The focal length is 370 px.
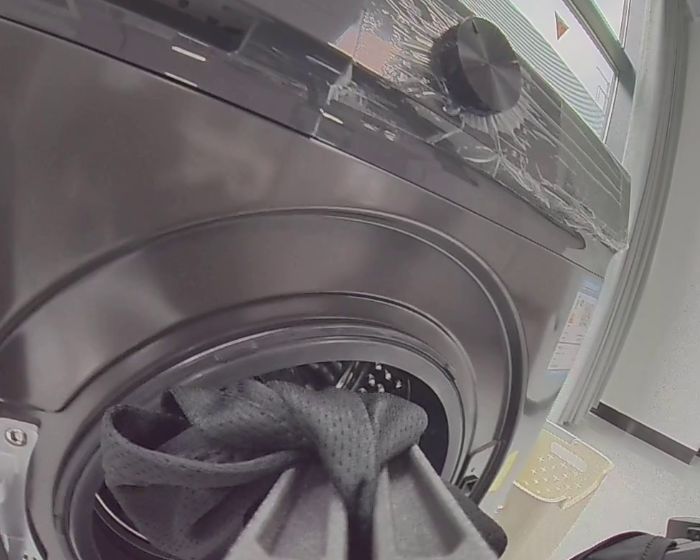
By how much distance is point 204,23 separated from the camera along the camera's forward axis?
0.124m

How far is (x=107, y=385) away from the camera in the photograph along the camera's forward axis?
0.543 feet

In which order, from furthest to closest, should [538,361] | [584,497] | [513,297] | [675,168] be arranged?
[675,168] > [584,497] > [538,361] > [513,297]

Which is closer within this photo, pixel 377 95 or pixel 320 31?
pixel 320 31

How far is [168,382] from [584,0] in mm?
2156

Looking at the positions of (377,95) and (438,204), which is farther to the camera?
(438,204)

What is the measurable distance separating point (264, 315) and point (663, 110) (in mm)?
2441

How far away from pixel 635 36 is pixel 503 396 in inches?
97.88

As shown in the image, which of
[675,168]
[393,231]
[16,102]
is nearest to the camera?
[16,102]

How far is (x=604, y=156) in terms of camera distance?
30.1 cm

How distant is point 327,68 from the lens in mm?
149

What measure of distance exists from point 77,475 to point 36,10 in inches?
8.89

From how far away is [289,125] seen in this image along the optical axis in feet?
0.512

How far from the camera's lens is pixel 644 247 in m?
1.778

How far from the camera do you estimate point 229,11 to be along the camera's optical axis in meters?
0.123

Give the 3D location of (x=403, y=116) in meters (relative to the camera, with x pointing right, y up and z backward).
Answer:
(0.028, 0.083, -0.177)

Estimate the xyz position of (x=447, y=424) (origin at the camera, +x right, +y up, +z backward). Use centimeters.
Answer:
(7.9, -12.1, -29.8)

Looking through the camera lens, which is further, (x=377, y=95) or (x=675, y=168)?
(x=675, y=168)

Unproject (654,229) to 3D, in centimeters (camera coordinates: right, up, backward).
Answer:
(181.4, 23.5, -181.8)

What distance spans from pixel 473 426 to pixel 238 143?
314 mm

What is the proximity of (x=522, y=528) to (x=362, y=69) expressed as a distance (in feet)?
2.446

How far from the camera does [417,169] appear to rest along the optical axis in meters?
0.196

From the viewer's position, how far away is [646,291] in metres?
1.940
